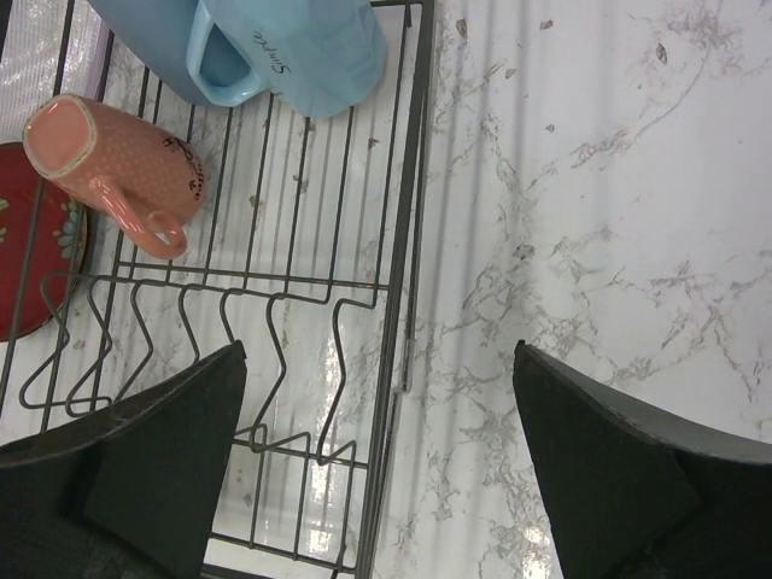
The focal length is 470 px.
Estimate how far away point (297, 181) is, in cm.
33.5
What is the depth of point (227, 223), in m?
0.346
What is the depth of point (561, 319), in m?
0.289
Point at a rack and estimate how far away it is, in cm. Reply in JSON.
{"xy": [298, 268], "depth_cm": 33.0}
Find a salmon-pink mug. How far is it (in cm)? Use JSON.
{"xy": [116, 163], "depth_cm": 25.6}
